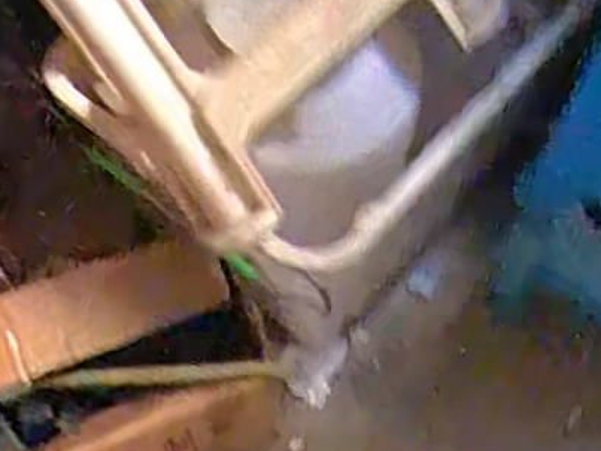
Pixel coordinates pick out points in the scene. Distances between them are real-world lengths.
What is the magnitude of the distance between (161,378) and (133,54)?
0.393 m

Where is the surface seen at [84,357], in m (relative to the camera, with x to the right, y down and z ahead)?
(-0.262, 0.161, 1.086)

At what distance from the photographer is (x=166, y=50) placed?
2.875 feet

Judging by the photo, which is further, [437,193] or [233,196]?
[437,193]

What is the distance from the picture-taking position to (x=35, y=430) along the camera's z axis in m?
1.155

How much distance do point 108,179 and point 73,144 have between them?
62 mm

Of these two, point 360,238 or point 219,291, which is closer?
point 360,238

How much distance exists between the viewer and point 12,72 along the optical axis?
1.124 m

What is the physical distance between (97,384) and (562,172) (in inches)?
24.20

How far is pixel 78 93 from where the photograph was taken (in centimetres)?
107.3

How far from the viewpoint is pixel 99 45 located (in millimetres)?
885

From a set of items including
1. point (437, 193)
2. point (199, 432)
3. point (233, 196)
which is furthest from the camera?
point (437, 193)

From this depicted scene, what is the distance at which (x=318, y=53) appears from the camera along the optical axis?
962 millimetres

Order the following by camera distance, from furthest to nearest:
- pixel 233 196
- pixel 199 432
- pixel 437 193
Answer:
pixel 437 193, pixel 199 432, pixel 233 196

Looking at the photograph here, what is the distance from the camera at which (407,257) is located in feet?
4.141

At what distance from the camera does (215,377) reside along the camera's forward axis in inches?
41.50

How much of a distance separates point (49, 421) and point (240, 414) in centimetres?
26.4

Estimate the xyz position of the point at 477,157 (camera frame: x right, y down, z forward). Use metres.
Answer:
(0.223, -0.085, 1.108)

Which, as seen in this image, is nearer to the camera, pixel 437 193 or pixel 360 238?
pixel 360 238

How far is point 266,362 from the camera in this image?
3.444ft

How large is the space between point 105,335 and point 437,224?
46.0 centimetres

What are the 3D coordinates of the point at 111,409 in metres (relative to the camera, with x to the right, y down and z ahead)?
(-0.235, 0.229, 1.109)

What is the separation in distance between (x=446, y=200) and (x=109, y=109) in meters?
0.450
